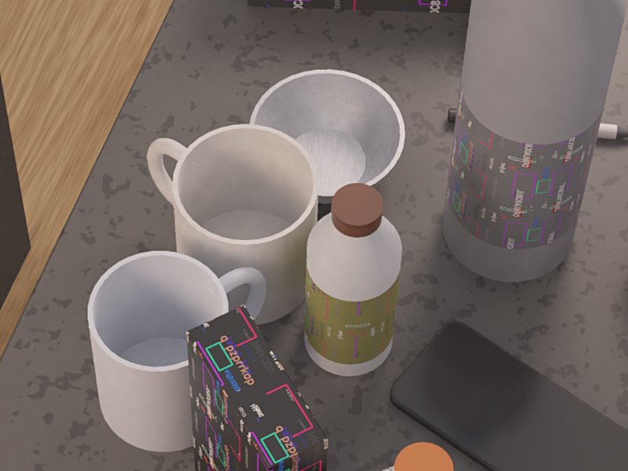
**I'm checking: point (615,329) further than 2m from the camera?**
no

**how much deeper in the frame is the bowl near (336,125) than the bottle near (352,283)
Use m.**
0.19m

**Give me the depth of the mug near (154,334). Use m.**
1.31m

